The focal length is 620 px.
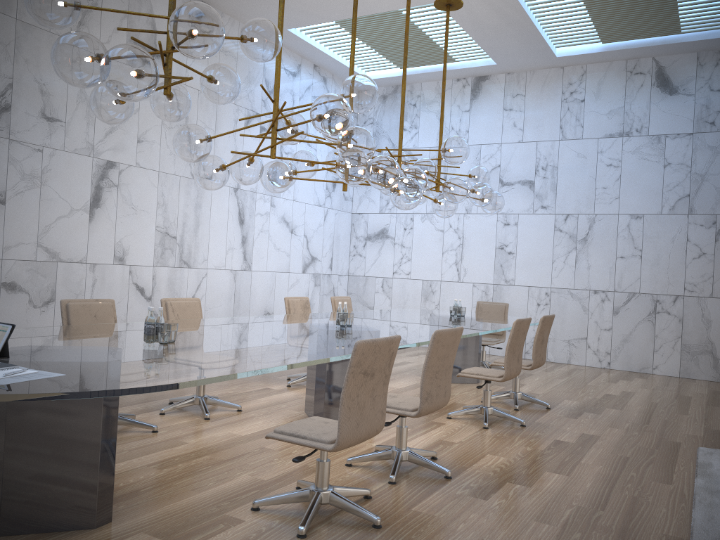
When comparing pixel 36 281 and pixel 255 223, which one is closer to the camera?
pixel 36 281

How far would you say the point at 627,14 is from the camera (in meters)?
8.61

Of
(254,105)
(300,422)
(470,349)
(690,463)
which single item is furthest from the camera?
(254,105)

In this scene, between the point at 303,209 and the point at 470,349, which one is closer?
the point at 470,349

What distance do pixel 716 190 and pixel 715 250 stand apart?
910mm

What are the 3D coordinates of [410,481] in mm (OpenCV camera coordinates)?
(329, 1367, 4019)

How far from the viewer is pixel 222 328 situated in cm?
487

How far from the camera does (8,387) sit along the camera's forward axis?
7.51ft

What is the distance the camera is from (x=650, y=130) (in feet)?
32.3

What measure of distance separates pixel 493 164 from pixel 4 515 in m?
9.62

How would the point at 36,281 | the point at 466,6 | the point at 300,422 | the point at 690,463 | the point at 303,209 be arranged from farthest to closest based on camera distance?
the point at 303,209
the point at 466,6
the point at 36,281
the point at 690,463
the point at 300,422

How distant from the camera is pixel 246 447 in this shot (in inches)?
180

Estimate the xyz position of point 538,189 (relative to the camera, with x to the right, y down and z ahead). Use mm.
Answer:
(3071, -1382, 10702)

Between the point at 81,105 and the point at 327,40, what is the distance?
4539mm

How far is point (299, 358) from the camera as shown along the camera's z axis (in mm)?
3441

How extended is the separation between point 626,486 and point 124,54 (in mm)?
4012

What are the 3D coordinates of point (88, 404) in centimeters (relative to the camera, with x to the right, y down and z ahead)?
(-132, 66, 304)

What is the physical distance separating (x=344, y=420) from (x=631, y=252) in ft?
26.8

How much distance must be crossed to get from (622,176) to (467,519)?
8.06m

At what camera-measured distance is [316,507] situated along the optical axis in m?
3.29

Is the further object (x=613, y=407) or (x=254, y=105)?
(x=254, y=105)

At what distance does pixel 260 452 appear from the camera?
4.47 m

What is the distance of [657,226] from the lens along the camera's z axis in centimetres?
977
